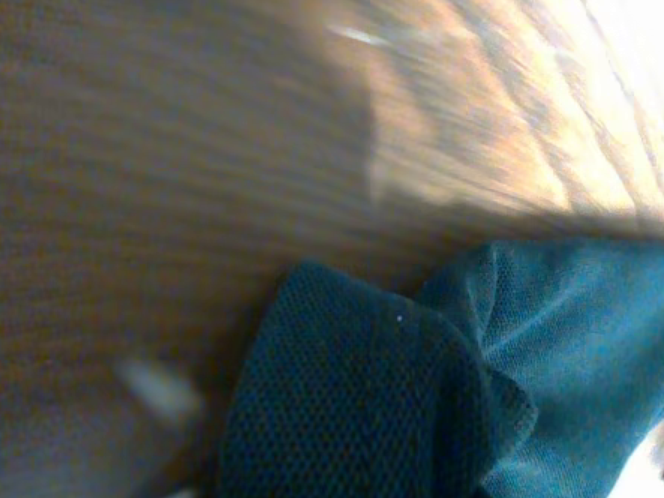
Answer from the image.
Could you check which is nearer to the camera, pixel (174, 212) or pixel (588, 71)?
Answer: Pixel (174, 212).
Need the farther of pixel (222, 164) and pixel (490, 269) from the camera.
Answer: Pixel (490, 269).
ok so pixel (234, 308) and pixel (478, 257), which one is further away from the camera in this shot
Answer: Pixel (478, 257).
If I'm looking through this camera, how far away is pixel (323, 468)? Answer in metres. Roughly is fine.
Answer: 0.06 m.
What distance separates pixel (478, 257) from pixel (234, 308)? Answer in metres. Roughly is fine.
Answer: 0.06 m.
